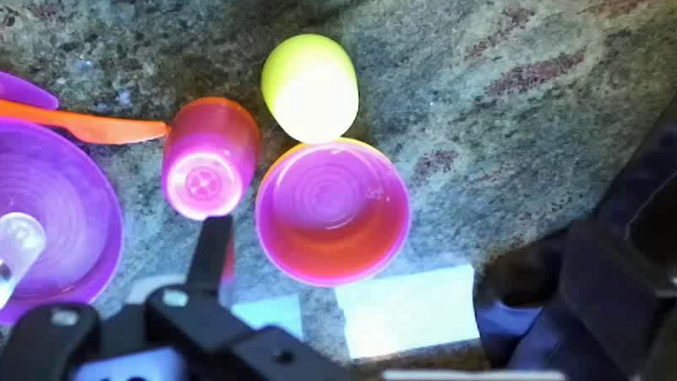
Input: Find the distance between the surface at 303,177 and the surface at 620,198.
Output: about 276 millimetres
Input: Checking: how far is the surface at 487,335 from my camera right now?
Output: about 583 millimetres
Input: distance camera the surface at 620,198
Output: about 557 millimetres
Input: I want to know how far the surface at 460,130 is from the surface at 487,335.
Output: about 195 millimetres
